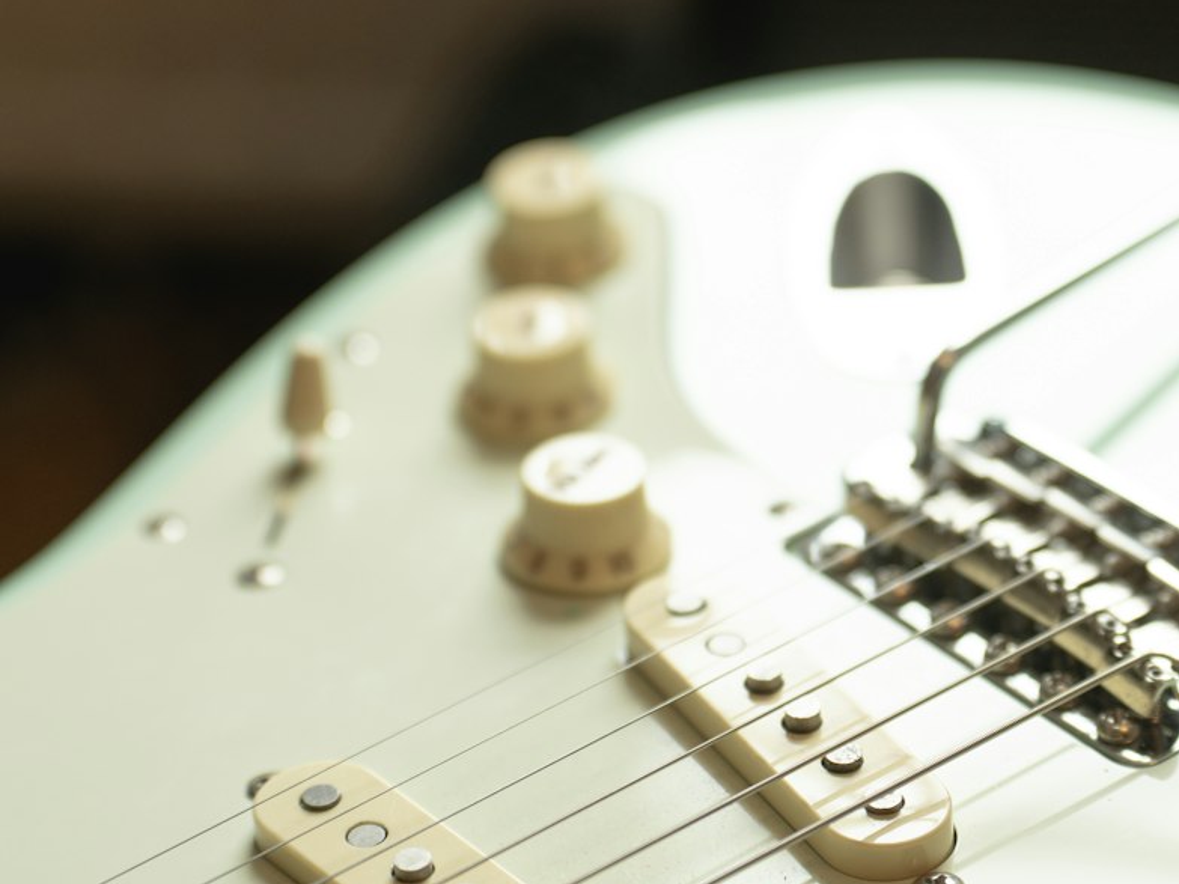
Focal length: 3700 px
Not the length, the width: how wide is the numbered dial on knob at (586, 518)?
Answer:
Maybe 2.5 cm.
What distance is there between the tremolo bridge at (1071, 591) and the numbered dial on knob at (586, 518)?
Answer:
7.3 cm or so.
Depth reading at the numbered dial on knob at (586, 518)?
Answer:
The numbered dial on knob at (586, 518) sits about 55.3 cm away.
